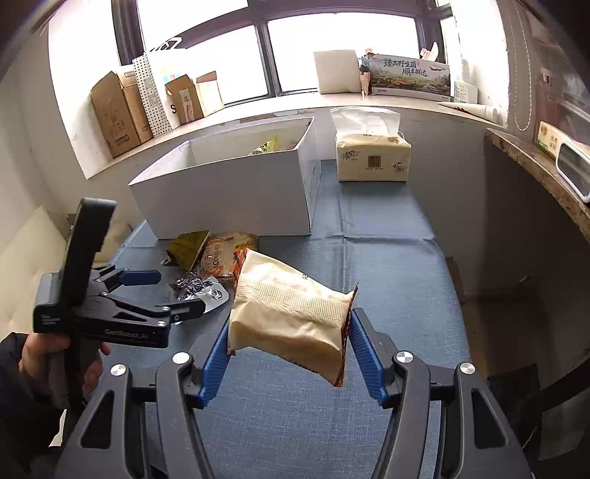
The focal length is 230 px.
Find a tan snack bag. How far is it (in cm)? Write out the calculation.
Location: (285, 315)
Opposite edges: (234, 300), (347, 334)
Size in pixels = √((347 − 234)² + (334 − 300)²) = 118 px
Actual size ≈ 5.9 cm
Distance = focal length × actual size / size in pixels = 230 × 5.9 / 118 = 11.5 cm
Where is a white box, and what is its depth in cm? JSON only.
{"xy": [207, 183], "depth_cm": 26.9}
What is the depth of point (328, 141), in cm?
46.9
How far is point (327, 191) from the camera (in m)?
0.384
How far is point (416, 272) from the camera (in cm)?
23.0
